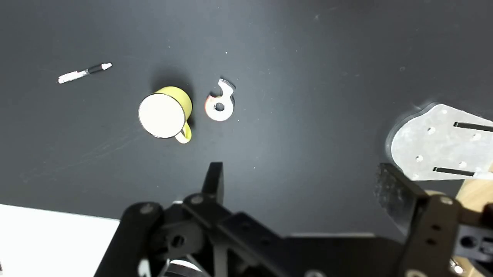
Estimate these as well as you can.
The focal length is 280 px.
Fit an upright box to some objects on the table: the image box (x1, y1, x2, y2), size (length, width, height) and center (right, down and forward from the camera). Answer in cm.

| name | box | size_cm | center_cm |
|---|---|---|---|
| yellow mug | [139, 87, 192, 144] | [11.0, 9.2, 9.2] | [-15.5, -5.9, 60.1] |

